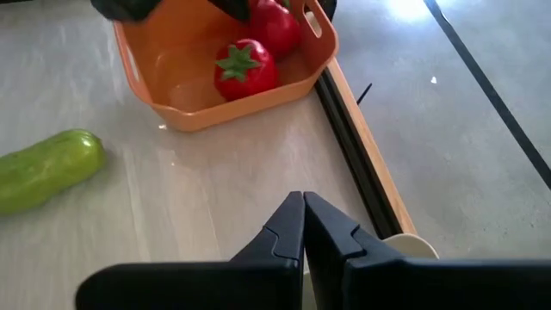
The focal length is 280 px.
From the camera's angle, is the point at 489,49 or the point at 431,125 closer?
the point at 431,125

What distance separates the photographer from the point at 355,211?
11.69 inches

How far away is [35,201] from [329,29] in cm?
32.5

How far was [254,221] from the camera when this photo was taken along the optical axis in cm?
28.4

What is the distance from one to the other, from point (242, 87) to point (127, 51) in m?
0.113

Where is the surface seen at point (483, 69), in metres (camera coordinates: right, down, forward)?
(1.120, -0.481, 1.529)

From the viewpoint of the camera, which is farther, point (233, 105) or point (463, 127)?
point (463, 127)

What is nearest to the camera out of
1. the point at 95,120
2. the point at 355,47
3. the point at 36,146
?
the point at 36,146

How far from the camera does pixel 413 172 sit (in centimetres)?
127.0

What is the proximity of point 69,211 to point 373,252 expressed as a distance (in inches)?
12.28

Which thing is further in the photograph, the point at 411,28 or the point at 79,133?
the point at 411,28

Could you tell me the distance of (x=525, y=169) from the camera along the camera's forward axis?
1331 millimetres

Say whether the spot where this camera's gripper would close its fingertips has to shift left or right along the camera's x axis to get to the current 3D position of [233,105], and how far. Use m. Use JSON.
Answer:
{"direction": "left", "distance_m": 0.059}

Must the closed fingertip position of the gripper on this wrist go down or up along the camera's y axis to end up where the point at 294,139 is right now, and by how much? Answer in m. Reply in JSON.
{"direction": "up", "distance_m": 0.038}

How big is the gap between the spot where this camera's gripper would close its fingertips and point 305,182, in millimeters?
196

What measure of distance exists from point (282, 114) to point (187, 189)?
13.8 cm

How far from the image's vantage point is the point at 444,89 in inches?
57.68

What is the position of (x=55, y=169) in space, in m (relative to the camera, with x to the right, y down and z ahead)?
(-0.200, 0.011, 0.246)

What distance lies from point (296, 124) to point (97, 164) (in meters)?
0.211

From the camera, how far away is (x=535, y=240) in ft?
3.964

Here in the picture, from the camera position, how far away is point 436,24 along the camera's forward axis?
1.639 m

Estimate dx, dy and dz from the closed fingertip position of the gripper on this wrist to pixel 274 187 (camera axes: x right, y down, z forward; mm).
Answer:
(-18, 15, 190)

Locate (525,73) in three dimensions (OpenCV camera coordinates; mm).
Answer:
(1371, -464, 1548)

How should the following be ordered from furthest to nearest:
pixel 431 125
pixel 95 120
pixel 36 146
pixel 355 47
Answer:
pixel 355 47 → pixel 431 125 → pixel 95 120 → pixel 36 146

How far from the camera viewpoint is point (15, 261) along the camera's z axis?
0.825 feet

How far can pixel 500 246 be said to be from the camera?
3.882ft

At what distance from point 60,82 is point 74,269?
215 mm
